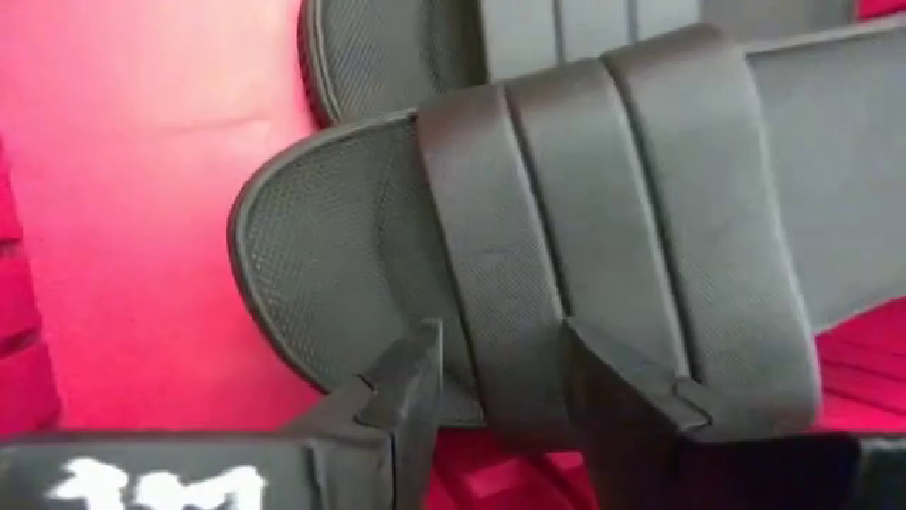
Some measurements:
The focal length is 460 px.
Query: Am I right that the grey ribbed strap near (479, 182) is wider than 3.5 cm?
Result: nope
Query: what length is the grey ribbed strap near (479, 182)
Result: 9.0 cm
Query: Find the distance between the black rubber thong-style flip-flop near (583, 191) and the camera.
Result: 10.5 cm
